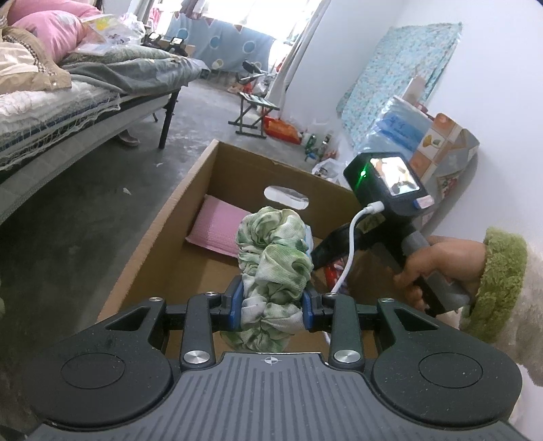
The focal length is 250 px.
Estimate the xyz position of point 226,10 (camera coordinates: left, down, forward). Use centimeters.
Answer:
(66.1, -305.5, 264.9)

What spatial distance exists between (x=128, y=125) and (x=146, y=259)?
908 mm

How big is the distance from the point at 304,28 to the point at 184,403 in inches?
110.00

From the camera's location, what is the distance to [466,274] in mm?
168

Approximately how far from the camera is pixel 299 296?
117 mm

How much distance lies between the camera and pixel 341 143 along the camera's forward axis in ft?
6.735

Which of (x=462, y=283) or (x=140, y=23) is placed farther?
(x=140, y=23)

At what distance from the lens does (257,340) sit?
0.116 m

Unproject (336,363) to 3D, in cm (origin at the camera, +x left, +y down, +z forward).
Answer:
(-1.7, 3.8, 6.0)

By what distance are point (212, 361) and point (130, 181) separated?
1.144m

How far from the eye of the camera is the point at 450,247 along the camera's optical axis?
179 mm

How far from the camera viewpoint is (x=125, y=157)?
43.78 inches

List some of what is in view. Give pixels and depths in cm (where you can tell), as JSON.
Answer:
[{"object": "green-and-white scrunchie", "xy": [273, 267], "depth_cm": 12.0}, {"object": "cardboard box", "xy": [163, 231], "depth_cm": 19.8}, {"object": "fuzzy green cuff", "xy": [499, 288]}]

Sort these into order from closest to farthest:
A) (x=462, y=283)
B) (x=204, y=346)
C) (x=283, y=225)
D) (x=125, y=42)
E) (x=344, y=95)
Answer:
(x=204, y=346) < (x=283, y=225) < (x=462, y=283) < (x=125, y=42) < (x=344, y=95)

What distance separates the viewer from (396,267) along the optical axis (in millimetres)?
228

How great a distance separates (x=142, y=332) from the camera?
6.8cm

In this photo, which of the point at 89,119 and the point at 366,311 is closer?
the point at 366,311

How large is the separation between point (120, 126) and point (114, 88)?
0.316m
